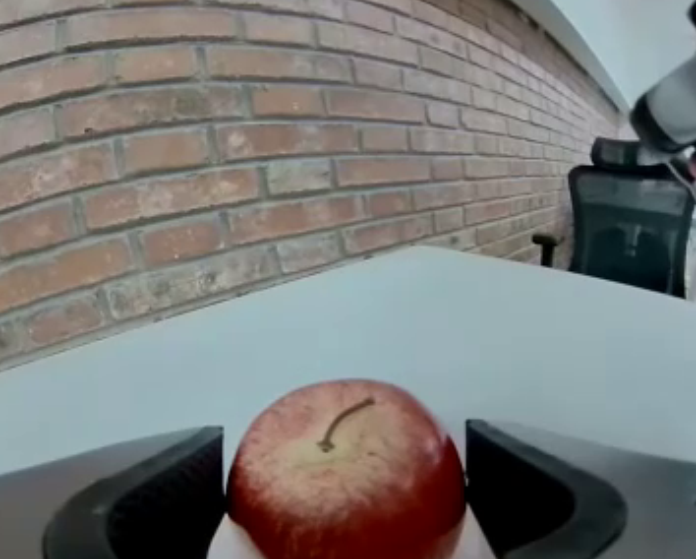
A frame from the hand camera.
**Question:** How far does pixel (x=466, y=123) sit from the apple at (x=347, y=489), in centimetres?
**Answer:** 76.9

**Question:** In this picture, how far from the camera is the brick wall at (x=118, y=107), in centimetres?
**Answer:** 28.1

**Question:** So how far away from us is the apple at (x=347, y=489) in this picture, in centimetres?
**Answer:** 7.2

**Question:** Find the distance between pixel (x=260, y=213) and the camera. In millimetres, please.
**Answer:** 413

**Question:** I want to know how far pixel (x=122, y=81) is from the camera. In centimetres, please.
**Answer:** 27.5

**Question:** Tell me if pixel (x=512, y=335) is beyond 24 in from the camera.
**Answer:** No

